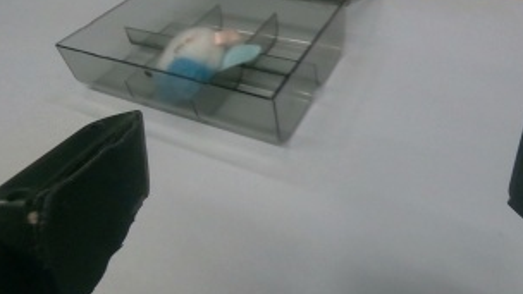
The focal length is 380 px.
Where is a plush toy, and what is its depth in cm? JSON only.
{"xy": [203, 50], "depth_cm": 25.0}
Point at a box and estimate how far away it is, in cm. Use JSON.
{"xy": [252, 100], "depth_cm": 21.2}
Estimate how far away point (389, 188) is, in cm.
20.9
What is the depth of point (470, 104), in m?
0.254
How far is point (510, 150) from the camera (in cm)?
22.2
